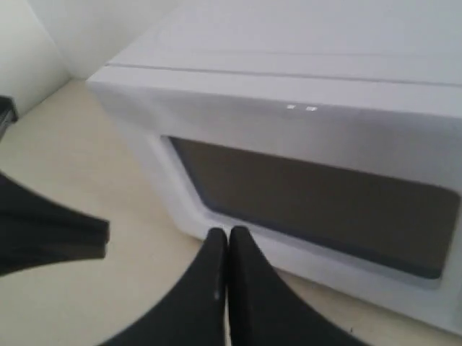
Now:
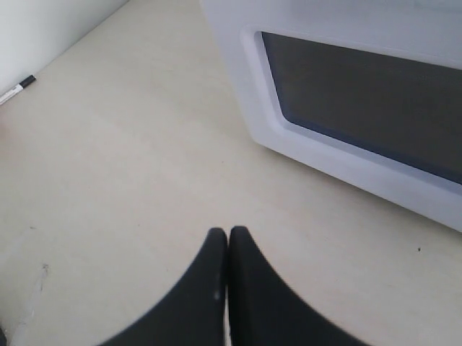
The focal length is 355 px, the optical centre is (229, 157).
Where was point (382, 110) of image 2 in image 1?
[290, 200]
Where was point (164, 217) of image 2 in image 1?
[86, 331]
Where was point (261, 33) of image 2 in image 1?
[168, 137]
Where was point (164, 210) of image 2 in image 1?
[86, 323]
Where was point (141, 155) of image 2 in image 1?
hidden
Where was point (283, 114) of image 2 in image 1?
[204, 206]
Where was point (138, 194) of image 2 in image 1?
[55, 307]
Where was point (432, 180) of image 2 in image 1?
[348, 261]
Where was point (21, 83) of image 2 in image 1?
out of view
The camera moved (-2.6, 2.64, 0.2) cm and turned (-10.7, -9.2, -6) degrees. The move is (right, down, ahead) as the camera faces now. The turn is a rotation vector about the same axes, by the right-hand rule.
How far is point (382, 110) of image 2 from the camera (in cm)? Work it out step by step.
Match in image 1: (290, 200)
Lens distortion: small
Without the rotation = (290, 200) rotated by (10.7, 9.2, 6) degrees = (349, 143)
Shift in x = 349 - 382 = -33 px
Pixels from centre = 349 - 229 = 120 px
Depth = (focal length * move right - pixels from centre * move ahead) / shift = (355 * (-2.6) - 120 * 0.2) / (-33) = (-923 - 24) / (-33) = -947 / (-33) = 28.7 cm
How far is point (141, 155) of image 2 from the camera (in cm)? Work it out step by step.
Match in image 1: hidden, so can't triangulate
Depth by eye ≈ 56.2 cm
